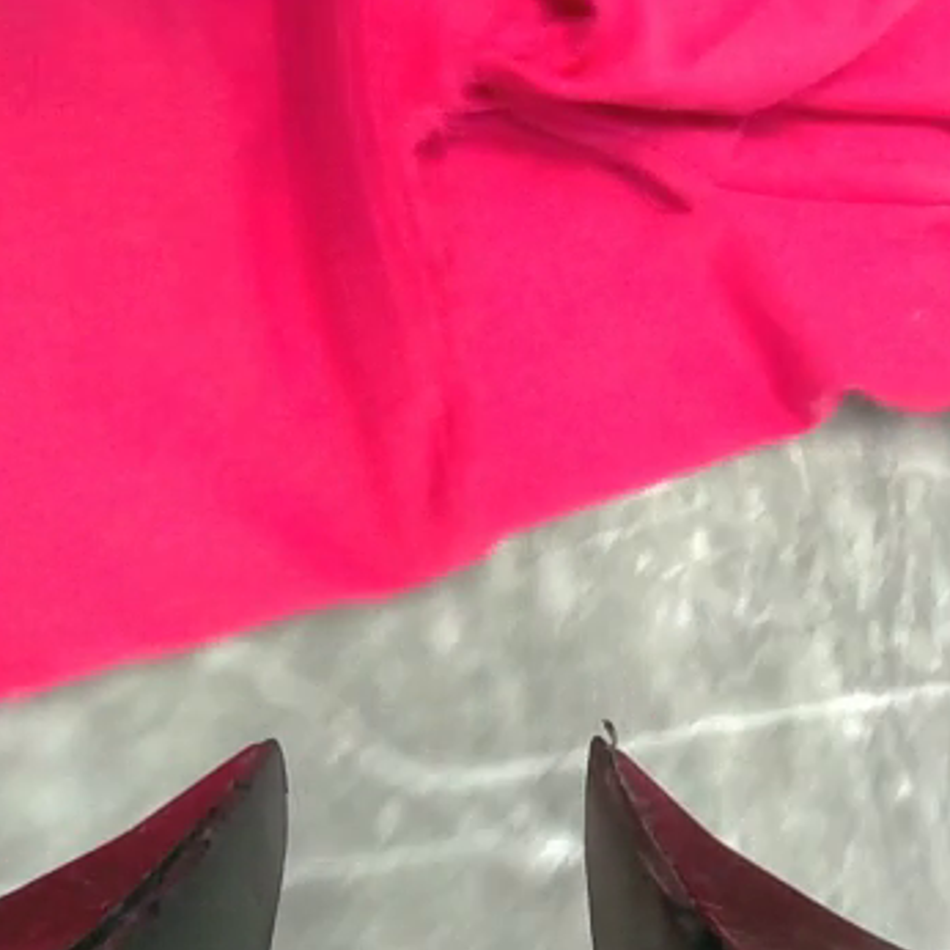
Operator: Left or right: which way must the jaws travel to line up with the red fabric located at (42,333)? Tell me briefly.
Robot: Left, judging by the image.
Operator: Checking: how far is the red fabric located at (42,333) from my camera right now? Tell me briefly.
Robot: Its depth is about 21.1 centimetres.
